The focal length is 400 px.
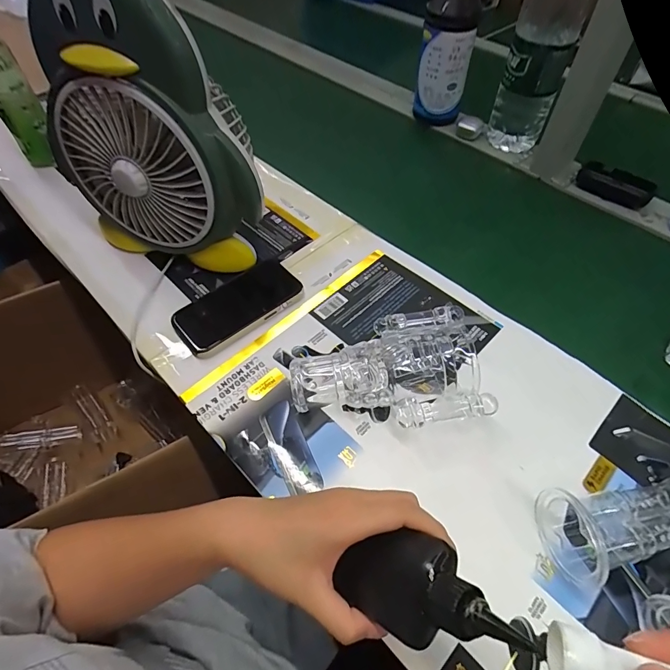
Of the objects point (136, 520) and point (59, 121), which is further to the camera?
point (59, 121)

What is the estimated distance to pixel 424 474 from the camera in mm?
375

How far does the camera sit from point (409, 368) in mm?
373

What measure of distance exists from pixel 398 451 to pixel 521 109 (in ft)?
1.994

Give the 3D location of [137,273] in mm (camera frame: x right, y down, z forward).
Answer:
(-264, -81, 544)

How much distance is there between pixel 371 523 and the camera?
245mm

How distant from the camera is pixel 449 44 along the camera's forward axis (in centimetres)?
61.2

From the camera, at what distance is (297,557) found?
0.241 meters

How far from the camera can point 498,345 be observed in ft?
1.471

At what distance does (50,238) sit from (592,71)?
0.772 m

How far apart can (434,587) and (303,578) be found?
8.1 centimetres

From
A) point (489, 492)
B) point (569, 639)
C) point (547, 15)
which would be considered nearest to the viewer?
point (569, 639)

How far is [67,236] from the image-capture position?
611 mm

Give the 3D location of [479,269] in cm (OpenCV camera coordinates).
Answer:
(39.7, -17.7, 107.8)

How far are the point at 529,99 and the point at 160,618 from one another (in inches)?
33.95

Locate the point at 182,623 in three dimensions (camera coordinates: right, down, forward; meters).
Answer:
(-0.152, 0.290, 0.399)

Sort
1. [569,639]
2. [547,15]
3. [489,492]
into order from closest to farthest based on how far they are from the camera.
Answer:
[569,639] < [489,492] < [547,15]

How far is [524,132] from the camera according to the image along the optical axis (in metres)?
0.676

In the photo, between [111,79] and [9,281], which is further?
[9,281]

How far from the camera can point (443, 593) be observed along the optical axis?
0.200m

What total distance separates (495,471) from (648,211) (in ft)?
1.632

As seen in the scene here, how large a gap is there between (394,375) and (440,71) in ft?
1.811

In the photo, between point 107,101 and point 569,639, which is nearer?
point 569,639
